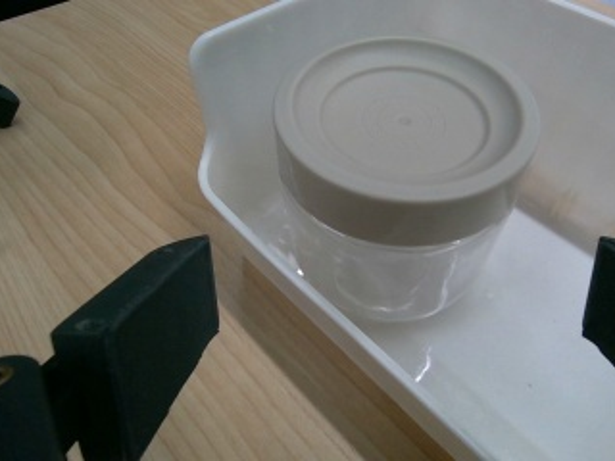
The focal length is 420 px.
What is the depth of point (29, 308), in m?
0.180
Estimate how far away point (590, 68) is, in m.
0.165
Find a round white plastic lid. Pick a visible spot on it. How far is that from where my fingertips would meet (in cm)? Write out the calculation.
Where the fingertips would meet: at (395, 254), depth ≈ 11.2 cm
Round white plastic lid: at (406, 120), depth ≈ 12.8 cm
Forward = object depth - fingertip depth = 12.8 - 11.2 = 1.6 cm
Right of the fingertips ≈ 0.5 cm
Down from the fingertips ≈ -4.0 cm
Distance = √(forward² + right² + down²) = √(1.6² + 0.5² + (-4.0)²) = 4.3 cm
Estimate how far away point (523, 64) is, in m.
0.184
